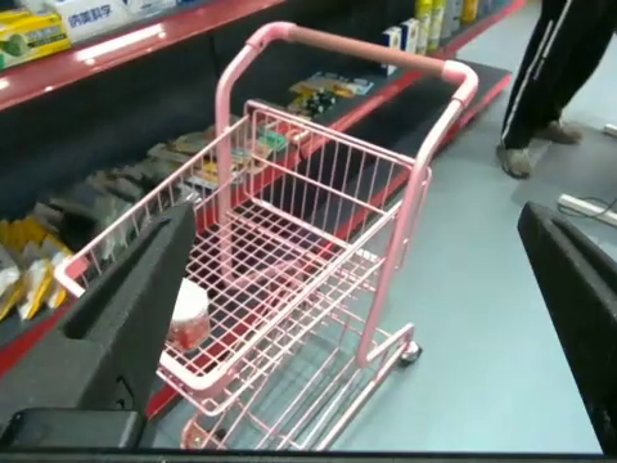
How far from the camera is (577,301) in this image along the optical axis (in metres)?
0.103

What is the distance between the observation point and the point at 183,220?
128 millimetres

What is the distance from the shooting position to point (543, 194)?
1630 mm

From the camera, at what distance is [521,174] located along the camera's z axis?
1702 millimetres

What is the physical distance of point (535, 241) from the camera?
12.6cm

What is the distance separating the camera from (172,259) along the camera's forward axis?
12.0 cm

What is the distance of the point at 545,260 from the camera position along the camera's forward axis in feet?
0.393

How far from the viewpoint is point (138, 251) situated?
11.2cm

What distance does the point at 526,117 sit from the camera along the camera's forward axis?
167.5 centimetres
